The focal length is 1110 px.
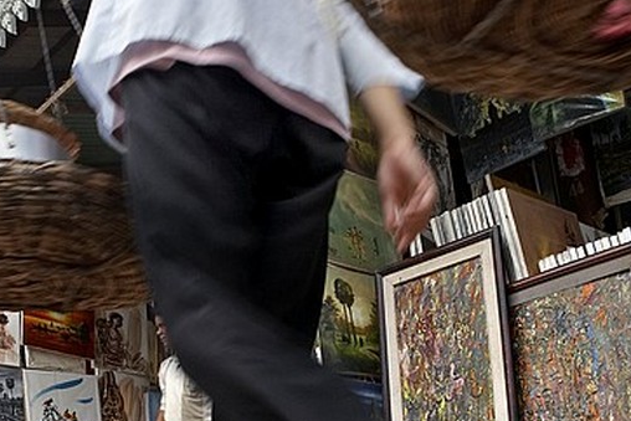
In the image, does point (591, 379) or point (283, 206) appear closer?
point (283, 206)

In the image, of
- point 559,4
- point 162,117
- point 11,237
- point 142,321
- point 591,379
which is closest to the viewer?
point 559,4

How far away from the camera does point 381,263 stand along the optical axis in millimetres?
6466

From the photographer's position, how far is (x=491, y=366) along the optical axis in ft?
15.5

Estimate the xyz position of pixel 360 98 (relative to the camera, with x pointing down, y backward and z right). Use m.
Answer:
(-0.21, -2.16, 0.08)

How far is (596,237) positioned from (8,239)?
165 inches

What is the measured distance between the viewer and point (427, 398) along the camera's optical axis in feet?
16.3

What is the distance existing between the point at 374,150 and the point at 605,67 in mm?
5101

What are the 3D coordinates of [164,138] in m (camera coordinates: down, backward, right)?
(-0.11, -1.70, -0.23)

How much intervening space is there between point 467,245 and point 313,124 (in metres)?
3.17

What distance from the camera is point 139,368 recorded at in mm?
10330

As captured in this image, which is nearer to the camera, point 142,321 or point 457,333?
point 457,333

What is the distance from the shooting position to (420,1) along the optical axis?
1.46m

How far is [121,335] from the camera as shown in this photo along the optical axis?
1023 cm

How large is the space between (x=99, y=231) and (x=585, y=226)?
396 centimetres

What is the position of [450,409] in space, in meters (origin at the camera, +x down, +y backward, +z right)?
(0.86, -4.85, 0.58)

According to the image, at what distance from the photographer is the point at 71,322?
10.1 metres

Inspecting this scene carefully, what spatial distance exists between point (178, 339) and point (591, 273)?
3203 millimetres

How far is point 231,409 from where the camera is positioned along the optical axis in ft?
4.57

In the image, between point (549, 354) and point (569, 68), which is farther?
point (549, 354)

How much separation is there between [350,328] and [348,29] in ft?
13.9

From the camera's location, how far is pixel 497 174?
21.1ft

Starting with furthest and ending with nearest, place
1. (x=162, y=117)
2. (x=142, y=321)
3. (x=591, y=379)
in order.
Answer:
1. (x=142, y=321)
2. (x=591, y=379)
3. (x=162, y=117)
